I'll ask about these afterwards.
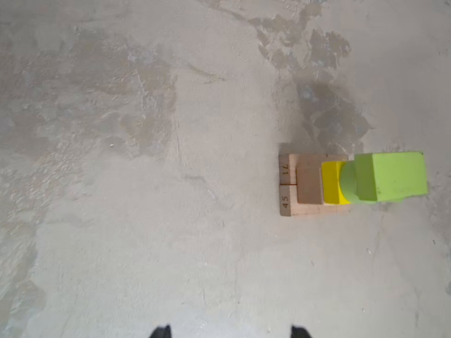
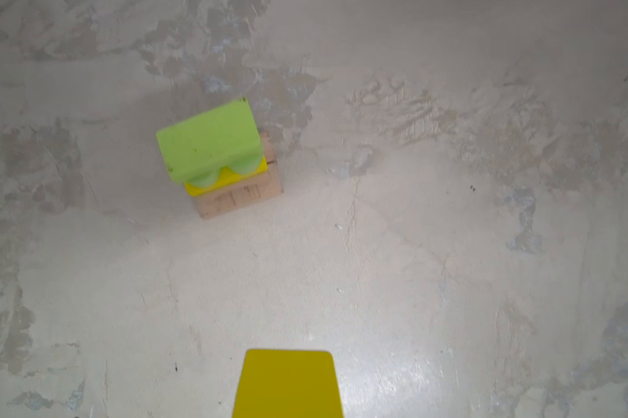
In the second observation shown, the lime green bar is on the left.
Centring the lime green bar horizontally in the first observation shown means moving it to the left.
